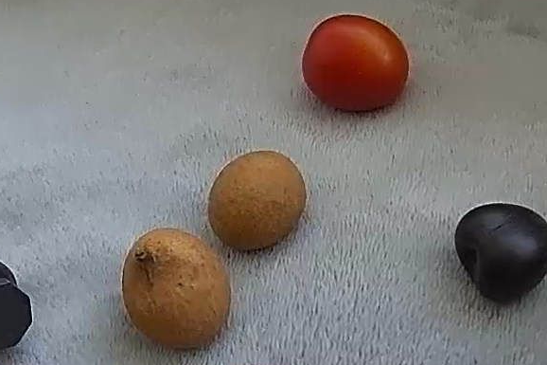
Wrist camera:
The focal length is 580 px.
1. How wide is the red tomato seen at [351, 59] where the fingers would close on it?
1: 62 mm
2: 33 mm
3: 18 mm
2
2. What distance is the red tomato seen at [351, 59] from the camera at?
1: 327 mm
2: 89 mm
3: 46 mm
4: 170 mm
4
